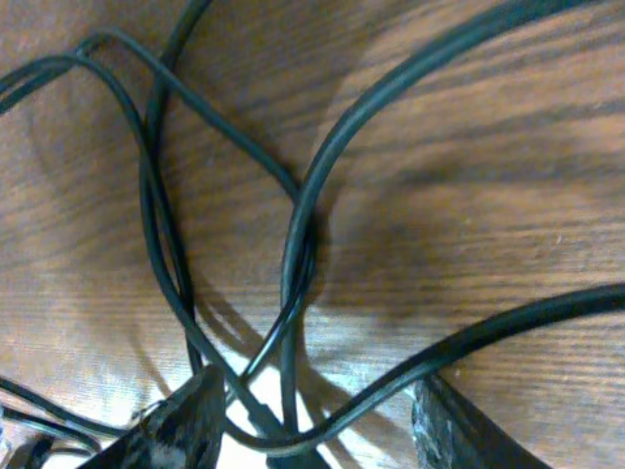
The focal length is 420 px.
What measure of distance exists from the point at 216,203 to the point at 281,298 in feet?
0.11

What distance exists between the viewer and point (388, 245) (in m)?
0.10

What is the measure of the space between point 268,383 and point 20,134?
0.441 feet

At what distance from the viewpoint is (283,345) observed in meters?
0.11

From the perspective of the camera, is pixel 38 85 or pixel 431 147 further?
pixel 38 85

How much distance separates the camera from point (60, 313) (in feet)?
0.56

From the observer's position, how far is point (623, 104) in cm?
7.0

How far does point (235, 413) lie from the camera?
0.13 m

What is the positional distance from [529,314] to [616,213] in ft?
0.08

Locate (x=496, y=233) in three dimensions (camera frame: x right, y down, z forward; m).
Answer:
(0.037, 0.000, 0.084)

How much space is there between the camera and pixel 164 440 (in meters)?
0.06

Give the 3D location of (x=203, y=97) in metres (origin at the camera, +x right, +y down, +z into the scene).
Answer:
(-0.030, -0.037, 0.115)

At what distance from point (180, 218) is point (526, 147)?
95mm

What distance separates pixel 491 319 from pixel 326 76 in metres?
0.07

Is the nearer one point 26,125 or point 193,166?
point 193,166

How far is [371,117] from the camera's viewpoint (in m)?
0.09

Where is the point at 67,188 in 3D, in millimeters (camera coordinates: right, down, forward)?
(-88, -17, 154)

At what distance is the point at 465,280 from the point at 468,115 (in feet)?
0.11

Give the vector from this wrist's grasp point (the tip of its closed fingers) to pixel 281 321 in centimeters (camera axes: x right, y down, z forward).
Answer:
(-1.0, -1.2, 1.6)

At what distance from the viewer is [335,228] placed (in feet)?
0.34

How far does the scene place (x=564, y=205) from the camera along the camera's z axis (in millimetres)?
78

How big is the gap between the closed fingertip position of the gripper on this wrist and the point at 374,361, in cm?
1.6

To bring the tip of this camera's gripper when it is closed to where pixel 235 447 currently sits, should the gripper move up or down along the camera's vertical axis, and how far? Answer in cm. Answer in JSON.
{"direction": "down", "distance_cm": 3.3}

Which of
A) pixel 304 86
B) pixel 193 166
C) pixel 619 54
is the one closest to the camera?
pixel 619 54

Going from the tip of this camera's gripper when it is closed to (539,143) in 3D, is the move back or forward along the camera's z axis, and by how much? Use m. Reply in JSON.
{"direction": "back", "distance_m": 0.017}

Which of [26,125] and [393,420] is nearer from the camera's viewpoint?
[393,420]

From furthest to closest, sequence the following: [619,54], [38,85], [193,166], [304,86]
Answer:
[38,85] > [193,166] > [304,86] > [619,54]
